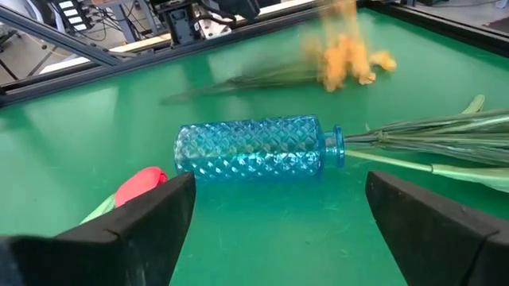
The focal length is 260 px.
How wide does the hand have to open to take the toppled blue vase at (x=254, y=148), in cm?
To grasp the toppled blue vase at (x=254, y=148), the gripper must open about 5.1 centimeters.
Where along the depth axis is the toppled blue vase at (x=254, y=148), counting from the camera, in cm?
In this image, the depth of the toppled blue vase at (x=254, y=148) is roughly 20.6 centimeters.
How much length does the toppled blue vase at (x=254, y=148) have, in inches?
Tip to tip, the toppled blue vase at (x=254, y=148) measures about 4.8 inches.
